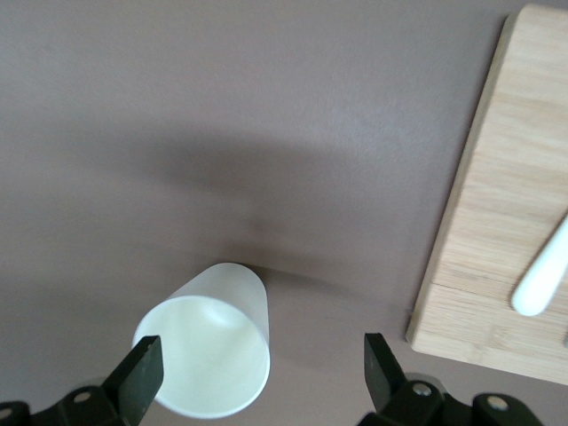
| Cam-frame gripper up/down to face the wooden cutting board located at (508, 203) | up |
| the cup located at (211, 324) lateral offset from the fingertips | left: 4.4 centimetres |
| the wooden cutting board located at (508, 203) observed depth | 22.9 centimetres |
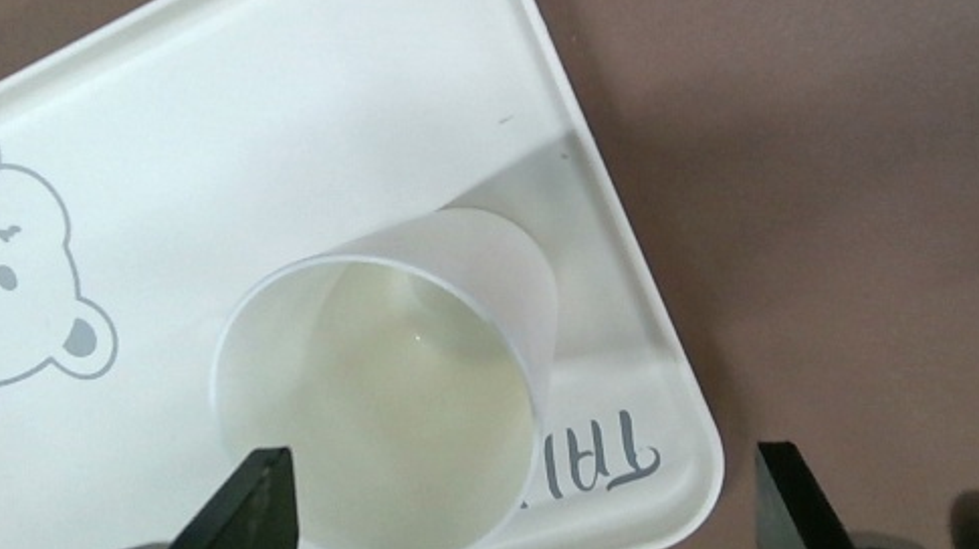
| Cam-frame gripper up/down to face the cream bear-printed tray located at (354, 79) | up |
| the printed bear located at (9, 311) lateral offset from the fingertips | left: 19.3 centimetres |
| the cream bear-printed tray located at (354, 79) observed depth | 24.3 centimetres |
